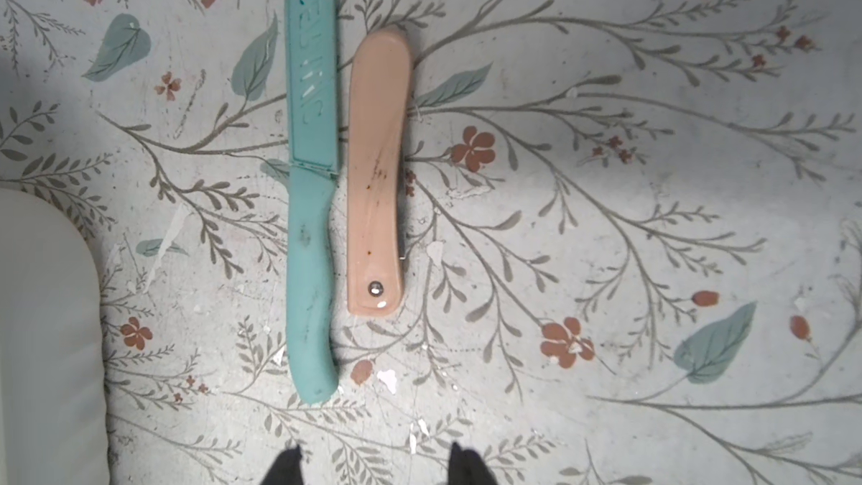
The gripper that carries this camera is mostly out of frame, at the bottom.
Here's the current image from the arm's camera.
Compared with the jaws, is the teal knife at x=312, y=228 on the left or the right? Left.
How much more forward travel do the fingers need to be level with the peach folding knife at x=376, y=182? [metres] 0.101 metres.
Quick check: fingertips to the teal knife at x=312, y=228, along the approach axis, how far? [metres] 0.101 metres.
how do i move the hand so it points straight at the peach folding knife at x=376, y=182, left/right and up/down
[metres] Left: 0.005 metres, up: 0.014 metres.
